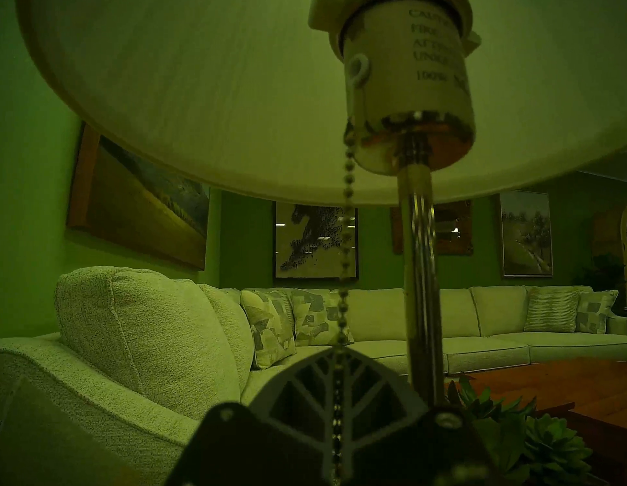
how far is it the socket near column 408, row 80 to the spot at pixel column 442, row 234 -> 316.2 centimeters
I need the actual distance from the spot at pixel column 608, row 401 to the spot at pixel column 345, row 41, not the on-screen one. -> 148.3 centimeters
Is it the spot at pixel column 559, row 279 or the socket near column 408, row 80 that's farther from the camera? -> the spot at pixel column 559, row 279
